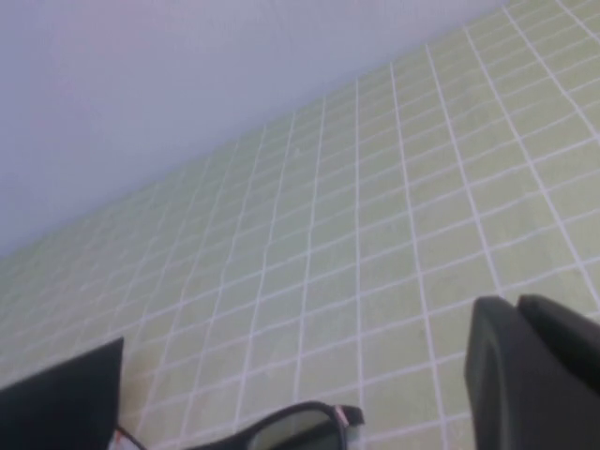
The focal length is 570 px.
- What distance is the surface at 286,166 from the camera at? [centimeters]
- The surface at 286,166 sits about 68.1cm away.
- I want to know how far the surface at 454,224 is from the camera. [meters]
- That's 0.434m.
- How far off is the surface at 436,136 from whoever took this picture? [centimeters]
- Close to 54.8cm.
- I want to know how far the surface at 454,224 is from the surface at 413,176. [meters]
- ~0.094m
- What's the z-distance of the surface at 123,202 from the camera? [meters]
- Roughly 0.902m from the viewpoint.
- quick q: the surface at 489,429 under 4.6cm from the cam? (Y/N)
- N
